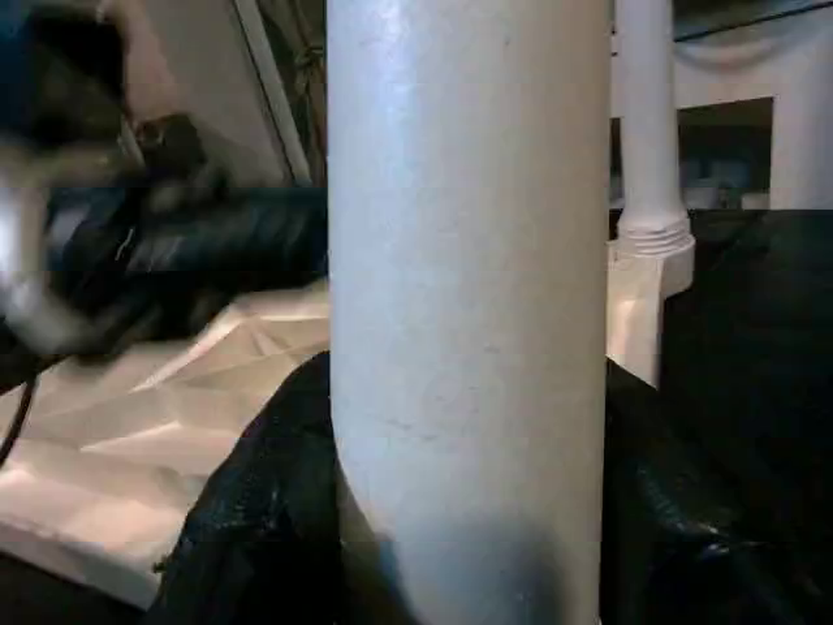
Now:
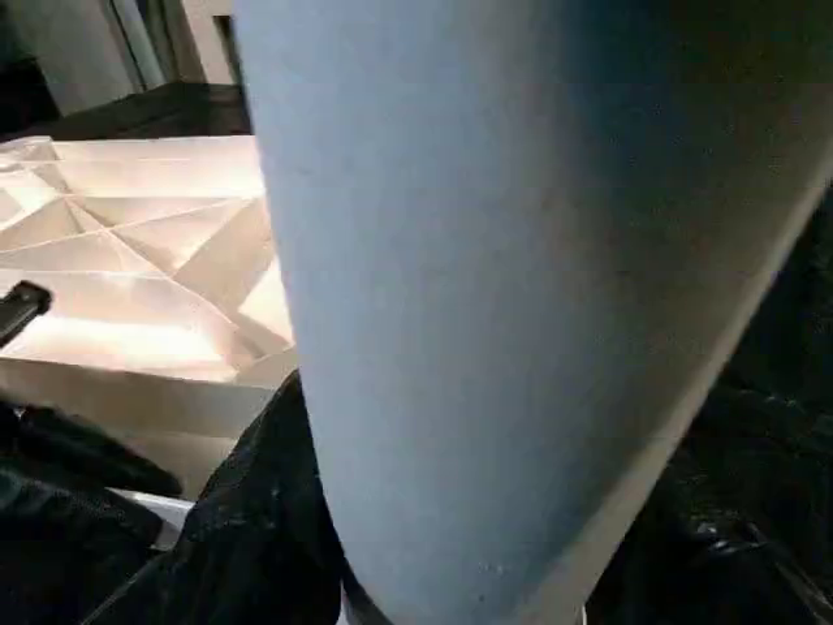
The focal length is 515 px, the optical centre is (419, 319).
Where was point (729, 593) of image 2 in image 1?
on the gripper
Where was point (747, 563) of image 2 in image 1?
on the gripper
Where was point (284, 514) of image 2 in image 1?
on the gripper
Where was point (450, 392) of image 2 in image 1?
out of view
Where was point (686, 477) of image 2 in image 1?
on the gripper
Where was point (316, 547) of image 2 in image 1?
on the gripper
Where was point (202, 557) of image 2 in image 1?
on the gripper
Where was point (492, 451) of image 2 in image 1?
out of view
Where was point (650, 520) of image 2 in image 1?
on the gripper
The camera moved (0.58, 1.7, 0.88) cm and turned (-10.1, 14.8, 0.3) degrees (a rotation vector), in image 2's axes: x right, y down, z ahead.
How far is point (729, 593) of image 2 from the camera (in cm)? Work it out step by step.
Match in image 1: it moves with the camera, so can't triangulate
Depth by eye: about 6.2 cm
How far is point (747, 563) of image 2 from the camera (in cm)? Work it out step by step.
Match in image 1: it moves with the camera, so can't triangulate
Depth by eye: about 6.2 cm
